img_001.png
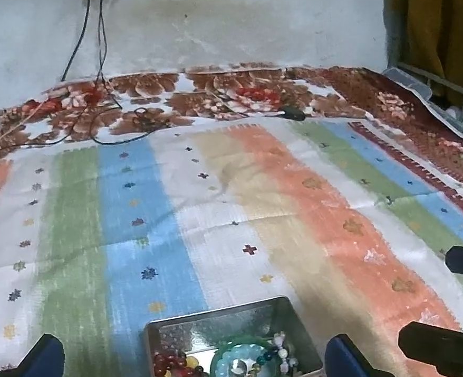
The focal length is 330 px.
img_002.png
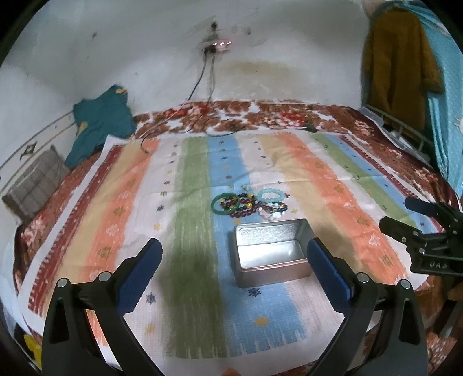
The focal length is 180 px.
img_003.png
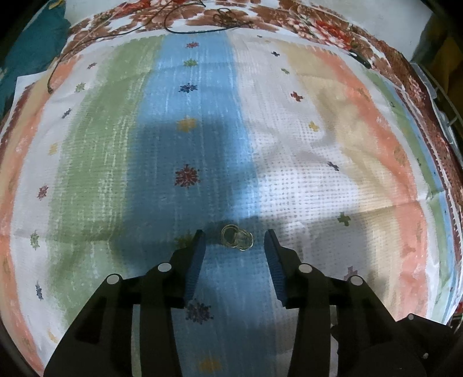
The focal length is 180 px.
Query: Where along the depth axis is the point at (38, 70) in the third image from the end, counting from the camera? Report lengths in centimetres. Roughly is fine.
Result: approximately 90 cm
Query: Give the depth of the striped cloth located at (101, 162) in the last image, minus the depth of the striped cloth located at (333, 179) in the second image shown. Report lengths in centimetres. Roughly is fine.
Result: -39 cm
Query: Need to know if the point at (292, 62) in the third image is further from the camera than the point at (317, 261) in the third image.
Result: yes
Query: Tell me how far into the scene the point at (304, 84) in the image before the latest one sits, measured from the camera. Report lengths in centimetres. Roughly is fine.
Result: approximately 99 cm
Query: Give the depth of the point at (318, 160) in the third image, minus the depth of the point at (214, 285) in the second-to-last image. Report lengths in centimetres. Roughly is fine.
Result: -11 cm
